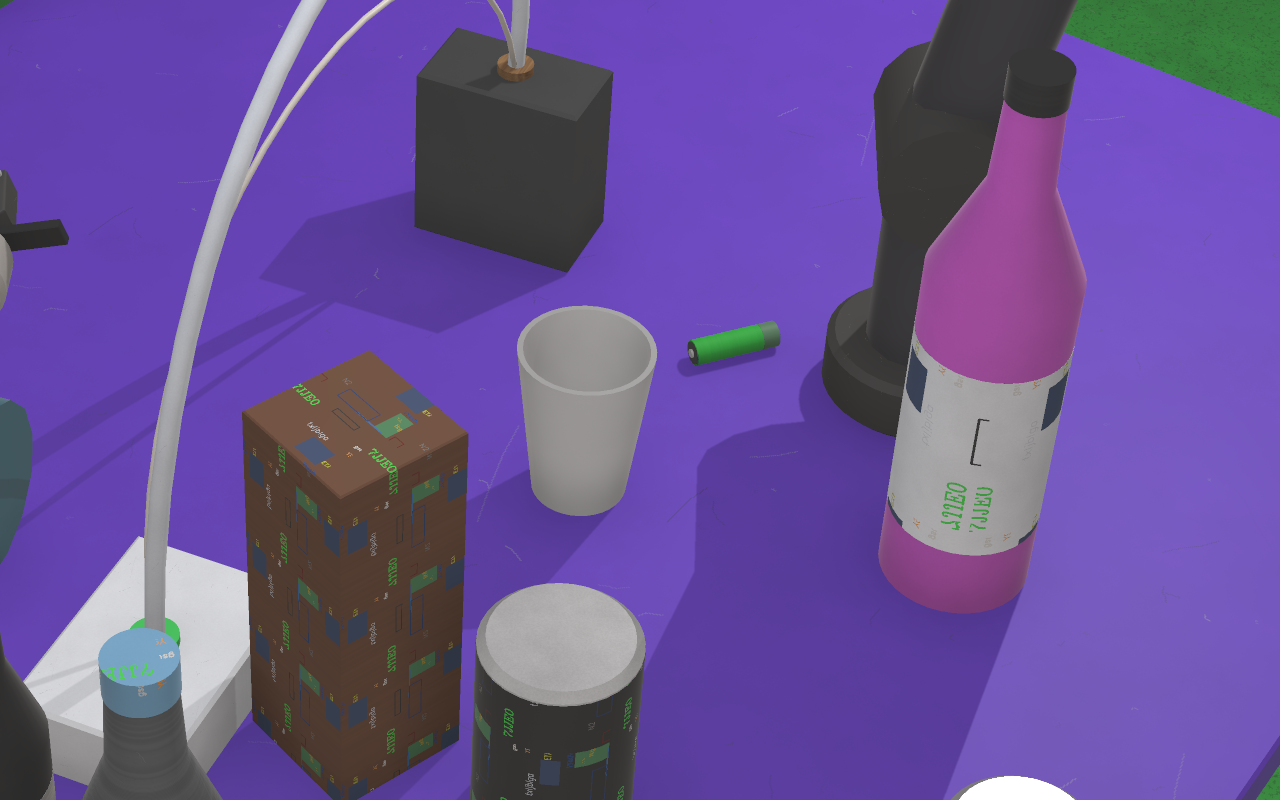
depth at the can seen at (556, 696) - 1.3 m
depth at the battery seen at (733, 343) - 1.6 m
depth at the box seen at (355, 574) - 1.3 m
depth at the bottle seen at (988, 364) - 1.4 m
